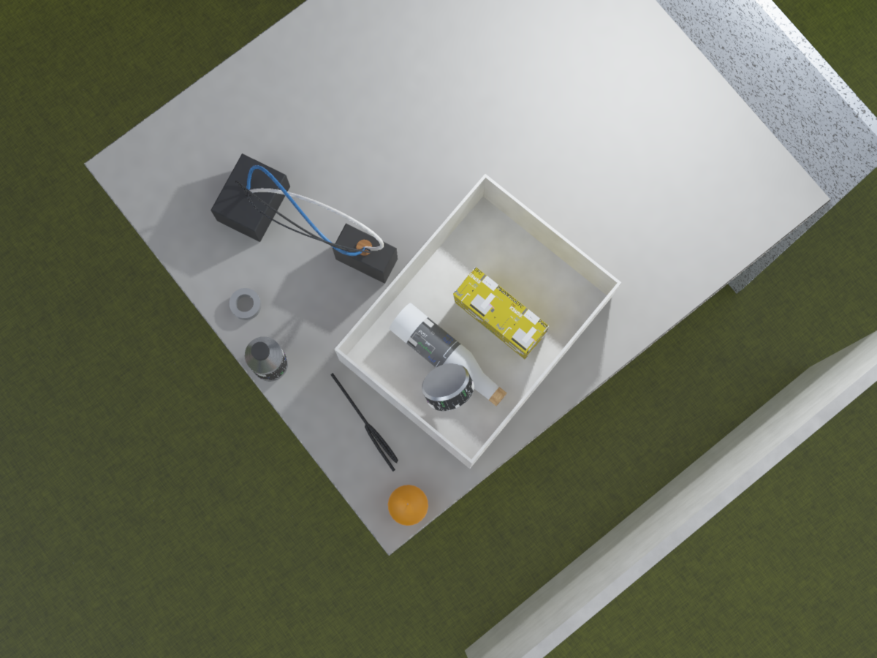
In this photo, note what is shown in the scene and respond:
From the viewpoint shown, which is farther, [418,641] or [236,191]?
[418,641]

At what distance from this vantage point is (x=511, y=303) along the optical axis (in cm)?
224.8

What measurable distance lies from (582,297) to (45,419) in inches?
56.02

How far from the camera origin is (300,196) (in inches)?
87.18

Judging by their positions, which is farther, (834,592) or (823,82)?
(834,592)

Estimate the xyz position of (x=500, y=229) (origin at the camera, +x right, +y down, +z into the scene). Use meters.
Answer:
(0.112, -0.180, 2.382)

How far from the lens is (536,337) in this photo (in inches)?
88.15

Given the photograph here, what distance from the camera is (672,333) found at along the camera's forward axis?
10.333 feet

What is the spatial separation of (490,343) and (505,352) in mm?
31

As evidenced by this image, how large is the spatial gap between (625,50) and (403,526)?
0.964 metres

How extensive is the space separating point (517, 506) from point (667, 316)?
86.8cm

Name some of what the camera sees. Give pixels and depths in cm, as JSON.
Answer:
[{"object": "bottle", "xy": [441, 349], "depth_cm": 228.1}]

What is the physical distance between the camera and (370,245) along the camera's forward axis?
228.4 cm

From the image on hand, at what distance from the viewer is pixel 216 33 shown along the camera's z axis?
10.766 ft

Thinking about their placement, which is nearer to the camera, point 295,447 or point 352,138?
point 352,138

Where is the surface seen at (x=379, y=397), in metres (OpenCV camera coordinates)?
(-0.104, 0.121, 2.329)

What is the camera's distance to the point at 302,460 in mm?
3090

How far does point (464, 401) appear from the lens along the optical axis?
7.288 ft
